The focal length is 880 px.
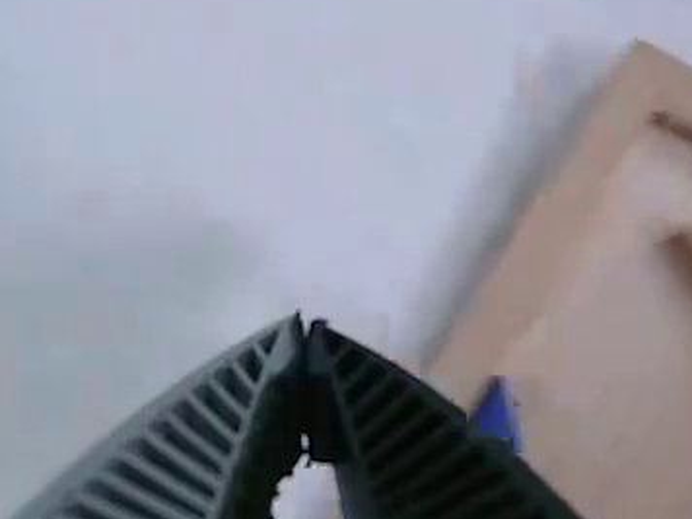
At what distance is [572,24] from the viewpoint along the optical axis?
0.597 feet

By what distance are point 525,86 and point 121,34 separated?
0.295 feet

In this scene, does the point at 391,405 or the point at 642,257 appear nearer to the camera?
the point at 391,405

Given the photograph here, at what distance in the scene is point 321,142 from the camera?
0.620 ft

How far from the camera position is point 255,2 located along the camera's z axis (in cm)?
18.9

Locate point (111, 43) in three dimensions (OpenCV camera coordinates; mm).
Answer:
(-52, -48, 194)

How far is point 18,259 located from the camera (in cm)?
19.5

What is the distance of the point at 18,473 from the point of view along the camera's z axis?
19.6 cm

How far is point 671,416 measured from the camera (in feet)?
0.59

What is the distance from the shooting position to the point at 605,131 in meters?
0.18

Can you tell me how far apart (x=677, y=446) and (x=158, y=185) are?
0.396 ft

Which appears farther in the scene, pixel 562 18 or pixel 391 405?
pixel 562 18

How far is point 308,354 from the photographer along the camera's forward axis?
128 millimetres

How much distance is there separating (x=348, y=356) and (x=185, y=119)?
89mm

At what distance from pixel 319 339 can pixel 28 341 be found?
0.307 ft

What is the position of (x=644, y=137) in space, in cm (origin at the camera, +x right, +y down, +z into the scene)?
(6.1, -2.5, 17.8)

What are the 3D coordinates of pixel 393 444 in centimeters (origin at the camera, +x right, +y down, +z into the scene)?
(0.6, 2.2, 10.6)

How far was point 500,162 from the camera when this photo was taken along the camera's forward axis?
0.18m

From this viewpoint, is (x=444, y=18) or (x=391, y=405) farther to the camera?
(x=444, y=18)

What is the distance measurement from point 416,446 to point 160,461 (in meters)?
0.03

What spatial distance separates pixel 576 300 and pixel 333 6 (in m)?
0.08
